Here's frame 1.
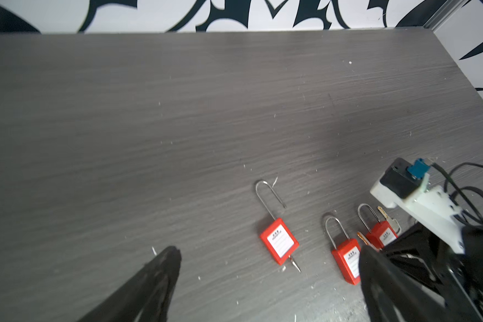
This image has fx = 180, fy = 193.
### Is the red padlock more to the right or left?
right

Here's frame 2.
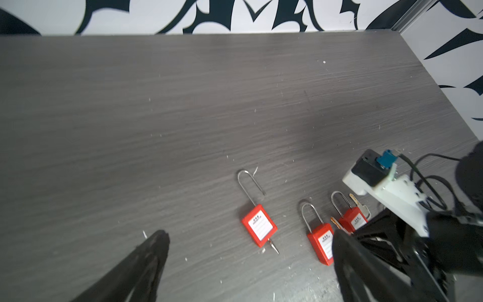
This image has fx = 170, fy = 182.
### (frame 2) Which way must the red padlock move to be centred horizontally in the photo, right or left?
left

